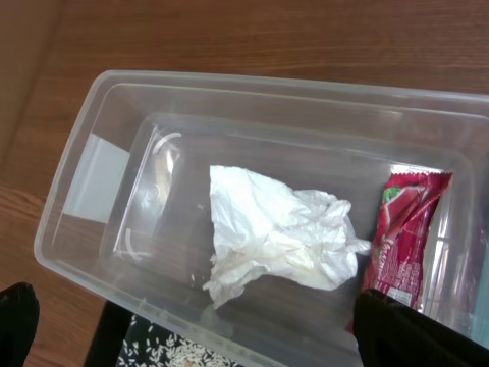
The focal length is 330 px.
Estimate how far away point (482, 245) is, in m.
0.23
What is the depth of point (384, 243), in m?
0.25
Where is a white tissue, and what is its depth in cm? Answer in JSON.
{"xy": [285, 238], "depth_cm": 27.0}
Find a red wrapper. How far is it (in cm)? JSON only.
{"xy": [413, 189], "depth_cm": 25.5}
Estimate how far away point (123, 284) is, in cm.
29.8
